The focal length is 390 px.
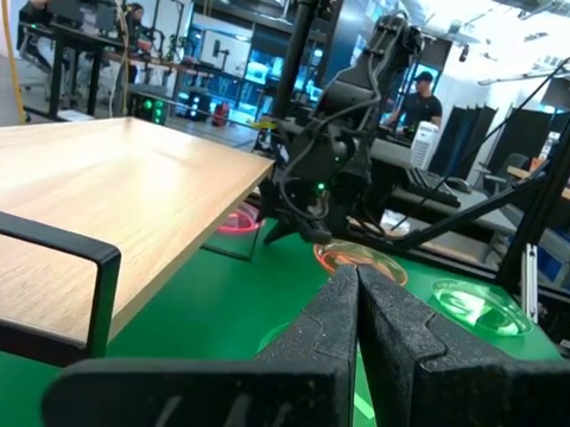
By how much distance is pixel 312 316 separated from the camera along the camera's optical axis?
72 millimetres

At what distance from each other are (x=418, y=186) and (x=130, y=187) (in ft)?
3.029

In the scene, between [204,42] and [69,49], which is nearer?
[69,49]

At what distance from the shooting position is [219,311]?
42.5 cm

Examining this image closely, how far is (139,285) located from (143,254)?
2.9cm

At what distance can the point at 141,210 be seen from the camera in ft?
0.832

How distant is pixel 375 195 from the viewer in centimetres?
105.0

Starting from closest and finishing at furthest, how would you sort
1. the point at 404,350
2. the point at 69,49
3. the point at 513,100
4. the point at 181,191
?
the point at 404,350 → the point at 181,191 → the point at 69,49 → the point at 513,100

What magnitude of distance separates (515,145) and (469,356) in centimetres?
495.9

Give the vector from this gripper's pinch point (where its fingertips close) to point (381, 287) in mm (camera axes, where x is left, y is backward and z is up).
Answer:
(-2, 23, 3)

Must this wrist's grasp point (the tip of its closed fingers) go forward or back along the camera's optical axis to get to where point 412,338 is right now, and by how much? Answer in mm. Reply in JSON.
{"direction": "back", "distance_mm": 46}

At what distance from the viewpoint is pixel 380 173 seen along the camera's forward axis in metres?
1.034

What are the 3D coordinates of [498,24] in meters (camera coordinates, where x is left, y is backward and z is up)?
(-2.533, -4.344, 2.257)

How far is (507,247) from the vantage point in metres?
0.746

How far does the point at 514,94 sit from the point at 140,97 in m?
4.505

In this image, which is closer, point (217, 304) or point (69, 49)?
point (217, 304)

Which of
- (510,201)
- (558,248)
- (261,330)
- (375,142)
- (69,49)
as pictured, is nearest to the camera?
(261,330)

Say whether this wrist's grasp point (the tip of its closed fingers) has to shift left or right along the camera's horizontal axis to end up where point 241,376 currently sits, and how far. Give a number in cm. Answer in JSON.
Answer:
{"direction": "left", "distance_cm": 2.4}

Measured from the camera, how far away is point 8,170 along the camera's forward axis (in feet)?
0.848

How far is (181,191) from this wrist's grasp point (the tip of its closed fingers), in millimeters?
226

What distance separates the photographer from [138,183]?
30.0 centimetres

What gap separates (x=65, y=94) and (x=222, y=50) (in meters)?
1.808

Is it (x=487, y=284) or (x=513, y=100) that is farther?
(x=513, y=100)

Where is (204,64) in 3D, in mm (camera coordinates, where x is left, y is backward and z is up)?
(972, -4830, 1830)

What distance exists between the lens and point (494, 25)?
14.322 ft

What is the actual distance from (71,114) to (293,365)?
14.681 ft

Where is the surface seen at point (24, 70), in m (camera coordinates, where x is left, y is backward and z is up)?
(2.931, -4.607, 1.618)
